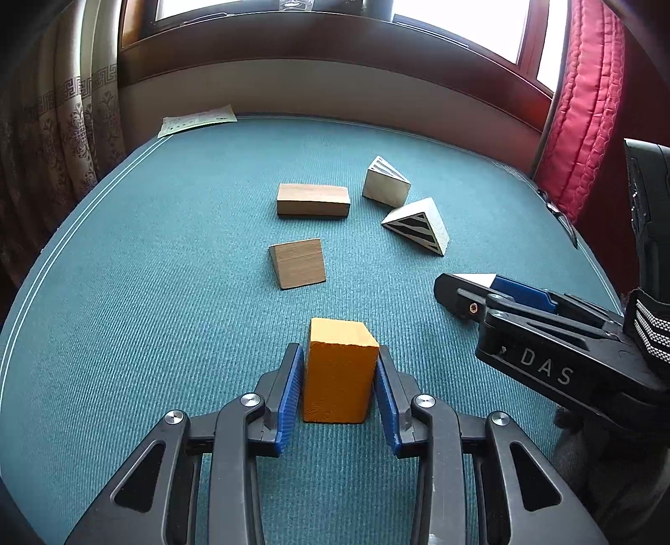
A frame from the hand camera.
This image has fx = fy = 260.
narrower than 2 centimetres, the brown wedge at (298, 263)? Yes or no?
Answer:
no
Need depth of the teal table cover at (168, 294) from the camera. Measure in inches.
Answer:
approximately 5.5 inches
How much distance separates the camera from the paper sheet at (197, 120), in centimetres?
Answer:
approximately 35.0 centimetres
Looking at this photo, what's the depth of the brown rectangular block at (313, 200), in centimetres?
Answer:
approximately 19.7 centimetres
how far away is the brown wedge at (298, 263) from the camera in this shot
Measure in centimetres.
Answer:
approximately 15.6 centimetres
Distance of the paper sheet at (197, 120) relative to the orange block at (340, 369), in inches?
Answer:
approximately 19.1 inches
